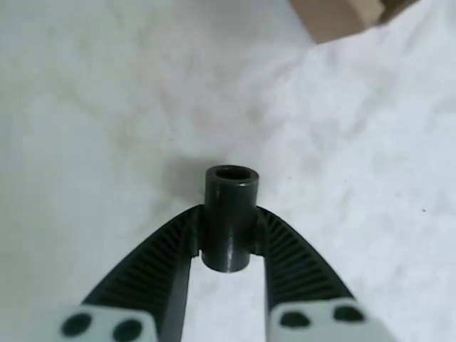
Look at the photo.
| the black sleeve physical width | 1.8 centimeters. |
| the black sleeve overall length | 3.9 centimeters. |
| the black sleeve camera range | 10.9 centimeters. |
